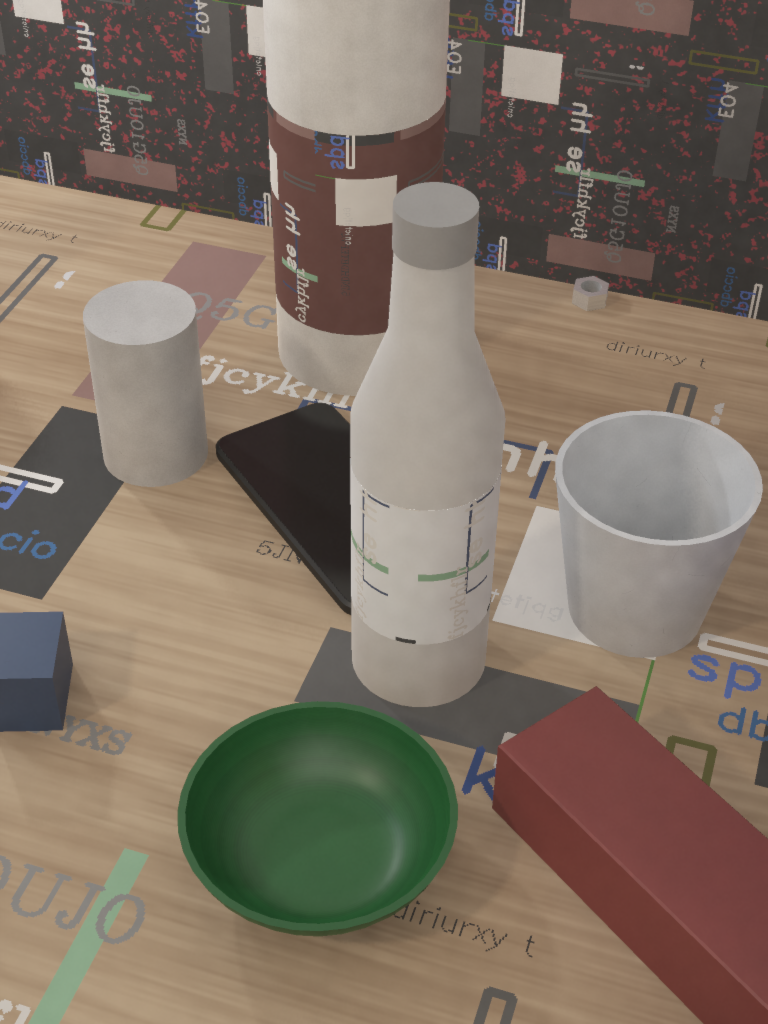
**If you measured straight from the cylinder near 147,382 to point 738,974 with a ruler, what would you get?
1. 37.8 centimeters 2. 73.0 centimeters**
1

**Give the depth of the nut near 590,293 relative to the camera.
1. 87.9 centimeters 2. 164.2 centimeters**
1

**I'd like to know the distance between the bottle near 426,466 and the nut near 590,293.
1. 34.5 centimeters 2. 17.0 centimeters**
1

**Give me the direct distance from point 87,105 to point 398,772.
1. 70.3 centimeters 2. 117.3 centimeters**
1

